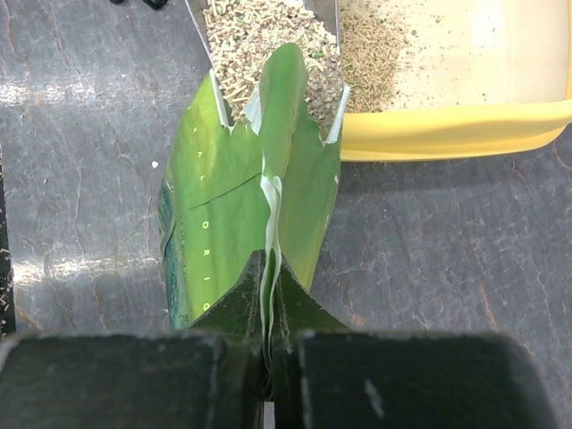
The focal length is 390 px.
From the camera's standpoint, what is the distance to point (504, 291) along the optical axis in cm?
50.1

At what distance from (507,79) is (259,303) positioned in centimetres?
51.2

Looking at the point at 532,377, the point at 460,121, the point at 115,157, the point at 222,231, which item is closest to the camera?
the point at 532,377

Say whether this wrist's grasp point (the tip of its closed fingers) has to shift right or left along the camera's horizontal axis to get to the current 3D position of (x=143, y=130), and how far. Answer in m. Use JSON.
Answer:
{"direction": "left", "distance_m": 0.145}

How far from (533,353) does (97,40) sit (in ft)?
2.124

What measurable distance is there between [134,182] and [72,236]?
0.084 metres

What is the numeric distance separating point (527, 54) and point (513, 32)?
37 millimetres

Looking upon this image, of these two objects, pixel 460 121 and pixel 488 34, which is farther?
pixel 488 34

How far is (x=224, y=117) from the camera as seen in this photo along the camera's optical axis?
187 millimetres

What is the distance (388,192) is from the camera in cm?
46.5

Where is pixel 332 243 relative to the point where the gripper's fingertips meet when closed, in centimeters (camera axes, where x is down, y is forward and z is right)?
(1.6, 30.2, 6.0)

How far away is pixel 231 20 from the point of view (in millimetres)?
193

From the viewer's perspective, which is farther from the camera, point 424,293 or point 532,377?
point 424,293

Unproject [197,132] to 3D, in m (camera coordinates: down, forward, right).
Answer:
(-0.043, 0.199, -0.046)

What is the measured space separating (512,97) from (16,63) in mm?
559

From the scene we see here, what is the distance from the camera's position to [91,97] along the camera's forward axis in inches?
15.52

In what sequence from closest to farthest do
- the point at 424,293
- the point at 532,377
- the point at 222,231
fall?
1. the point at 532,377
2. the point at 222,231
3. the point at 424,293

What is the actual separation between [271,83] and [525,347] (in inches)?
20.96

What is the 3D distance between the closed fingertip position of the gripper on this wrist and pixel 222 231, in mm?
41

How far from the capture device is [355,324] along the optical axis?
18.06 inches

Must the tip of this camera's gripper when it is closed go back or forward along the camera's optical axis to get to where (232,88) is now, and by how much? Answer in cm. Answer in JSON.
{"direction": "forward", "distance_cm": 3.9}

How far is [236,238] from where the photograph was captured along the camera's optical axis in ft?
0.568

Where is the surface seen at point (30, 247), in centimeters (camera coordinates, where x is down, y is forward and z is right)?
(3.4, 38.5, -26.3)

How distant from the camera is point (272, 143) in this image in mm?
133

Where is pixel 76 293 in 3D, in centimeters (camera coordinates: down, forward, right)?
(8.3, 39.5, -22.0)

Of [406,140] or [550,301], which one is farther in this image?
[550,301]

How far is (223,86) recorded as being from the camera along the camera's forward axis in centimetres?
19.0
